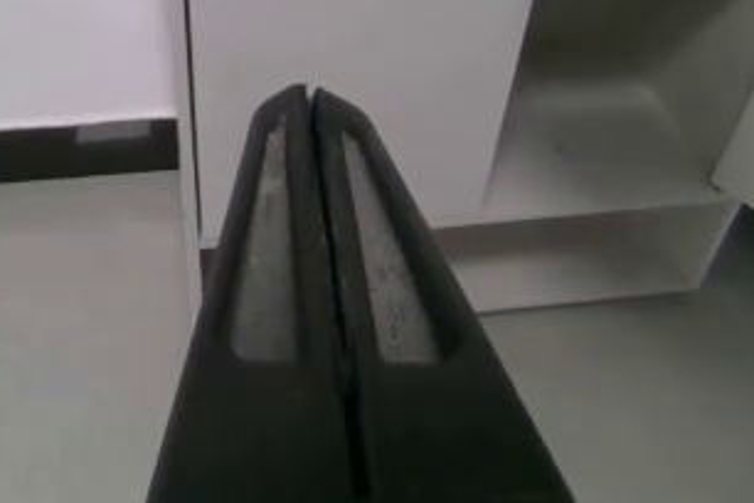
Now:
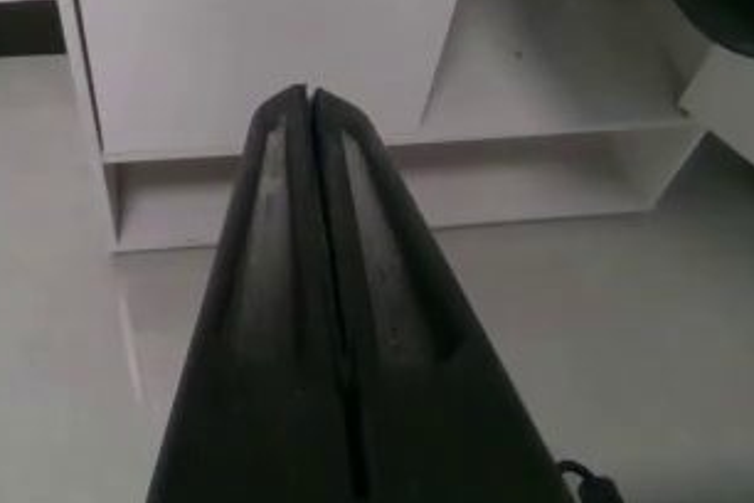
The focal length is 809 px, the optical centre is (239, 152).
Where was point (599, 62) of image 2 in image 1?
[632, 151]
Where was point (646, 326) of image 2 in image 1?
[706, 395]
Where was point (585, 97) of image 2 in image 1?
[623, 180]
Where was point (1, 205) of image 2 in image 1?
[94, 304]
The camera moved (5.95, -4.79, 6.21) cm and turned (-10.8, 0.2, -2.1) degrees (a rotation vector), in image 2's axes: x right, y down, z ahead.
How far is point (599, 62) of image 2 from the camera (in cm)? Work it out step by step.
Match in image 1: (632, 151)
Lens distortion: small
With the camera's turn undone = (632, 151) rotated by (10.8, -0.2, 2.1) degrees = (638, 12)
Disparity in y = 12 − 62 = -50 px
Pixels from centre = 12 − 152 = -140 px
Depth = (focal length × move down − pixels from centre × move ahead) ÷ disparity = (809 × (-4.79) − (-140) × 6.21) ÷ (-50) = (-3875.11 − (-869.4)) ÷ (-50) = -3005.71 ÷ (-50) = 60.1 cm
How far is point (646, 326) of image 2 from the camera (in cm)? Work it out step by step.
Match in image 1: (706, 395)
Lens distortion: small
With the camera's turn undone = (706, 395) rotated by (10.8, -0.2, 2.1) degrees = (678, 252)
Disparity in y = 252 − 326 = -74 px
Pixels from centre = 252 − 152 = 100 px
Depth = (focal length × move down − pixels from centre × move ahead) ÷ disparity = (809 × (-4.79) − 100 × 6.21) ÷ (-74) = (-3875.11 − 621) ÷ (-74) = -4496.11 ÷ (-74) = 60.8 cm
